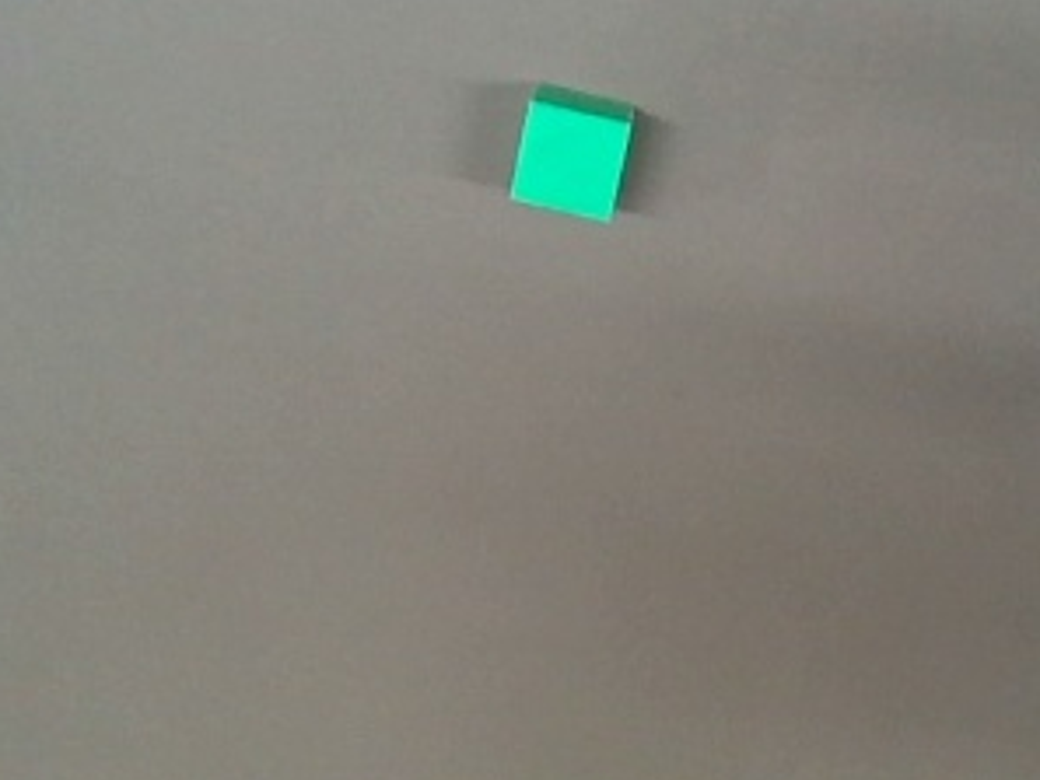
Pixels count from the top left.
What's the camera depth reading for the small bright green cube at x=576, y=145?
=> ~0.454 m
is the small bright green cube at x=576, y=145 thinner than 0.05 m across
True or false?
=> true
